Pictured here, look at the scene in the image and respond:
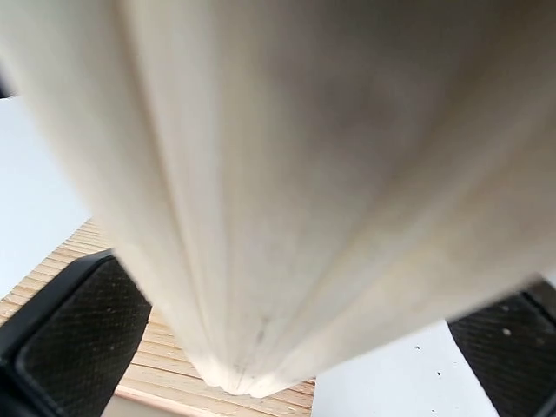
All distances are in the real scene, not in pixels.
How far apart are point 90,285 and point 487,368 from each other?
0.102m

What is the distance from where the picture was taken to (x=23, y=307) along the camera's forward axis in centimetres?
5.5

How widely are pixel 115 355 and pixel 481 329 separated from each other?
0.098 metres

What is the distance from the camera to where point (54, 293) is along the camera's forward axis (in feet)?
0.192

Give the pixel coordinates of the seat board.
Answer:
[157, 381]

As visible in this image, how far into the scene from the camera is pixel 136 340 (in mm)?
79

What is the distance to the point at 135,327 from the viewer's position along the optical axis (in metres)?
0.079

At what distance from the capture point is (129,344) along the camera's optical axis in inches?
2.98

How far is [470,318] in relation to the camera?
0.075m

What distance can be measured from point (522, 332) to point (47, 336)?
0.333 ft

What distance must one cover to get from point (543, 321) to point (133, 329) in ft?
0.339

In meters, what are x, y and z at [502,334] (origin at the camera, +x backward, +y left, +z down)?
(-0.064, -0.053, 0.026)

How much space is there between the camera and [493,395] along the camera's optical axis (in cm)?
6.7

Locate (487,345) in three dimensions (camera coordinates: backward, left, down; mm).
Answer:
(-69, -53, 31)

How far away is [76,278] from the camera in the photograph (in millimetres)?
62
